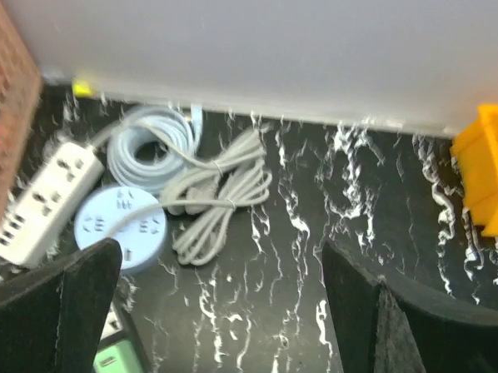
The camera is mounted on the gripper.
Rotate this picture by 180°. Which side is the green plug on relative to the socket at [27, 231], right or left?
left
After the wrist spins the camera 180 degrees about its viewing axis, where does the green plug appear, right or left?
right
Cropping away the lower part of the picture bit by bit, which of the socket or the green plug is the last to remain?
the socket
